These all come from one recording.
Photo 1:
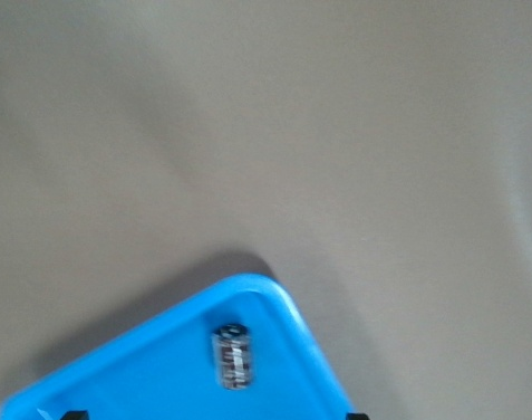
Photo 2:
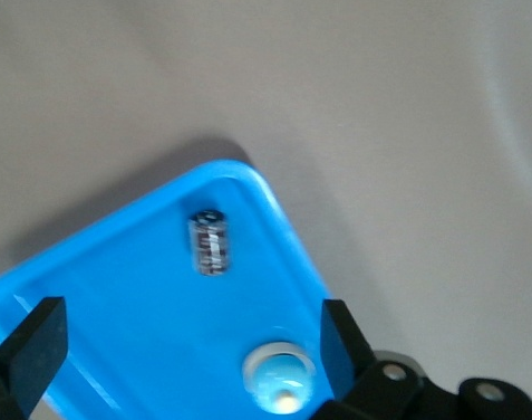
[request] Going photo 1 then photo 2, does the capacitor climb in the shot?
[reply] yes
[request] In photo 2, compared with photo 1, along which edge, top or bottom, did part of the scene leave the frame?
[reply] top
